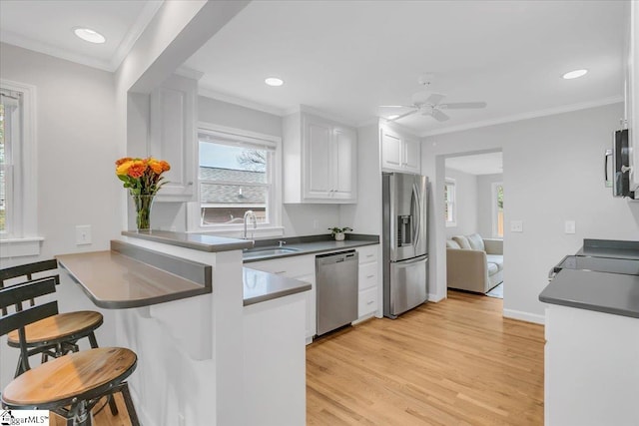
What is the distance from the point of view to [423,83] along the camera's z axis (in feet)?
8.86

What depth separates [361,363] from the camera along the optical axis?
2660mm

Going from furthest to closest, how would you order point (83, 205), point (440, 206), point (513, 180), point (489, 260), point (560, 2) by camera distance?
point (489, 260) → point (440, 206) → point (513, 180) → point (83, 205) → point (560, 2)

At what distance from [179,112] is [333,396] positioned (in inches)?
94.4

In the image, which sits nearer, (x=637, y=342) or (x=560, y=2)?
(x=637, y=342)

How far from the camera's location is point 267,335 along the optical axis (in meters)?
1.36

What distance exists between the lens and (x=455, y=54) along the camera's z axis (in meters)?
2.26

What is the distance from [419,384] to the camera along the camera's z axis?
2328mm

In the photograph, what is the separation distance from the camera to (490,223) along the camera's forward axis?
7.86 metres

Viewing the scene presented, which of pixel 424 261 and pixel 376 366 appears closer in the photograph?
pixel 376 366

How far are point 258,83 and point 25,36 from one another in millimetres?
1558

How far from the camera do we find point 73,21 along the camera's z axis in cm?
185

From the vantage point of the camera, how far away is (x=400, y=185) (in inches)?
153

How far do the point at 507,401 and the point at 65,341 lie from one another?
269 centimetres

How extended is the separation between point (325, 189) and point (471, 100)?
1.79 metres

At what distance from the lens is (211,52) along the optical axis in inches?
87.3

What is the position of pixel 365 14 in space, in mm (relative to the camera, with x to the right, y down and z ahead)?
(267, -1144, 1790)

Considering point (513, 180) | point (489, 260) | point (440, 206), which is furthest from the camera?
point (489, 260)

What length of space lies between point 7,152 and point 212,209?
1.49 m

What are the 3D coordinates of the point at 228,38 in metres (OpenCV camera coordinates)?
(-0.60, -1.15, 2.04)

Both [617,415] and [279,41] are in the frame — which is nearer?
[617,415]

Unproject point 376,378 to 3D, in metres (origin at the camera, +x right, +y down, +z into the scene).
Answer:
(0.45, 1.29, 2.42)

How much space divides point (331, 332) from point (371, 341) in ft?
1.49
